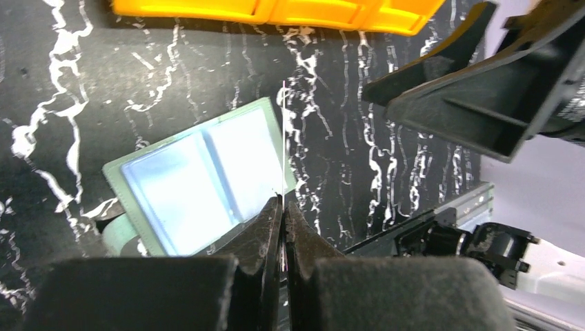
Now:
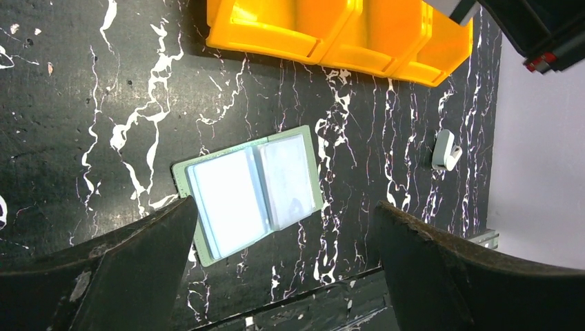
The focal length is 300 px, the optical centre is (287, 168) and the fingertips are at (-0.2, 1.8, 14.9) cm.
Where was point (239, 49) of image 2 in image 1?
[164, 14]
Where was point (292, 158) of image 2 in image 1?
[253, 137]
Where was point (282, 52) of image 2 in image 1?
[219, 12]
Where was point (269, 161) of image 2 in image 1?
[224, 144]
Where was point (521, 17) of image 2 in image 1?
out of view
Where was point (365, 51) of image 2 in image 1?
[323, 1]
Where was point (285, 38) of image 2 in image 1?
out of view
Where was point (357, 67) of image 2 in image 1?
[317, 21]
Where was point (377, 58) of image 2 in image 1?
[339, 9]
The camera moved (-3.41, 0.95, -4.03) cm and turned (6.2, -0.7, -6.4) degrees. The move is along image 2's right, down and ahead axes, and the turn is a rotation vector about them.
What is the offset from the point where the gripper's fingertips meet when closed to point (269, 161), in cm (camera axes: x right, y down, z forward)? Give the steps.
Same point in image 1: (224, 144)
Lens distortion: small
With the camera's turn undone = (224, 144) rotated by (-6.2, 0.7, 6.4) degrees = (229, 170)
Shift in x = 229 − 269 = -40 px
Pixels from centre = 229 − 287 = -58 px
Depth = (focal length × move right − pixels from centre × move ahead) / shift = (300 × (-3.41) − (-58) × (-4.03)) / (-40) = (-1023 − 233.74) / (-40) = -1256.74 / (-40) = 31.4 cm
Right of the camera = (x − centre x) × depth / focal length = (269 − 287) × 31.4 / 300 = -1.9 cm
Down from the camera = (y − centre y) × depth / focal length = (161 − 168) × 31.4 / 300 = -0.7 cm
From the fingertips = (right, down, depth) − fingertips = (-1.9, -0.7, 31.4) − (-0.2, 1.8, 14.9) = (-1.7, -2.5, 16.5) cm
Would closing now pinch that exact spot? no
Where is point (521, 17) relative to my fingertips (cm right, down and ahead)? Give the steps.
Same point in image 1: out of view, so can't triangulate
Depth ≈ 23.9 cm
Right of the camera ≈ 19.1 cm
Down from the camera ≈ -12.2 cm
From the fingertips = (right, down, depth) − fingertips = (19.1, -12.2, 23.9) − (-0.2, 1.8, 14.9) = (19.3, -14.0, 9.0) cm
Would closing now pinch that exact spot? no
